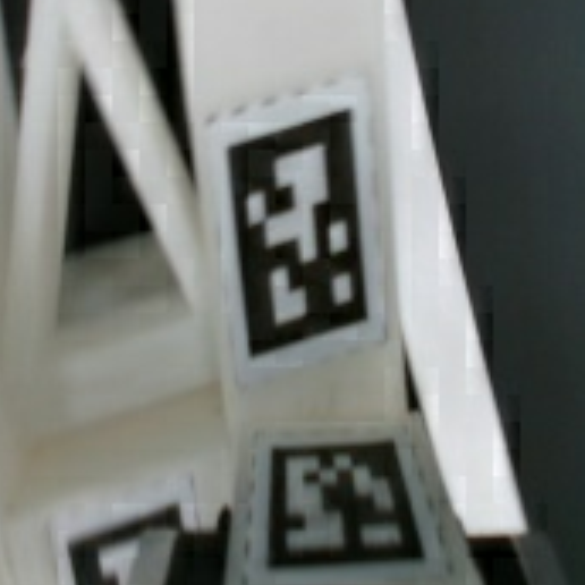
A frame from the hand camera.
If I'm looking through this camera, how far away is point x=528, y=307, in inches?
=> Roughly 7.6 in.
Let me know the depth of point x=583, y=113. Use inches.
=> Roughly 7.1 in.
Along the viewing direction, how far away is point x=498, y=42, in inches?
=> Roughly 6.9 in.
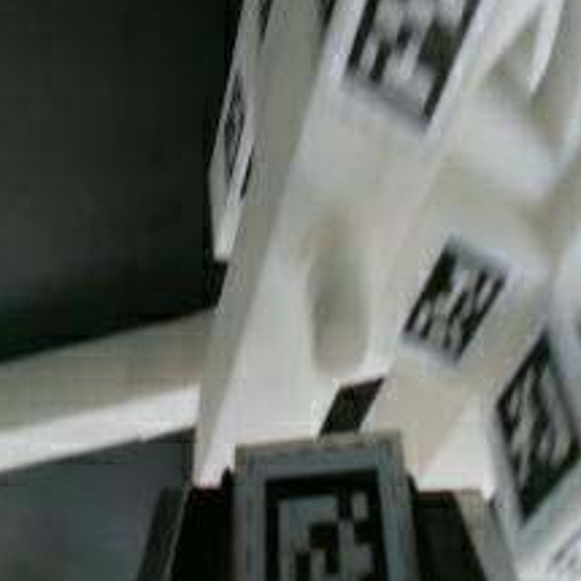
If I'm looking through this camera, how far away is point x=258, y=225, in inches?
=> Roughly 4.3 in.
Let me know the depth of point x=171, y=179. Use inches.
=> Roughly 8.5 in.
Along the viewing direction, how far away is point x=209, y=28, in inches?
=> Roughly 7.2 in.
